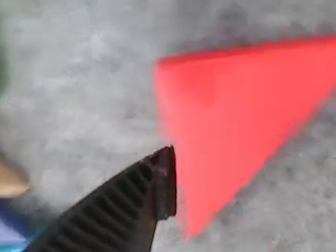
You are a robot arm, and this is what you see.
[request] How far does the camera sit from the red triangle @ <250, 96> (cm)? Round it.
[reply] 14 cm
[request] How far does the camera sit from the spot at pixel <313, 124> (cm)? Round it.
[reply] 15 cm
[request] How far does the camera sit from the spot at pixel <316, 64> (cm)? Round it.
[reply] 13 cm
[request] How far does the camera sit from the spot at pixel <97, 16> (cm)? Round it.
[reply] 14 cm
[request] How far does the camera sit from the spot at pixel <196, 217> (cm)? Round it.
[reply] 17 cm
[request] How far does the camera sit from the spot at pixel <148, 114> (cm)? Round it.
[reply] 15 cm
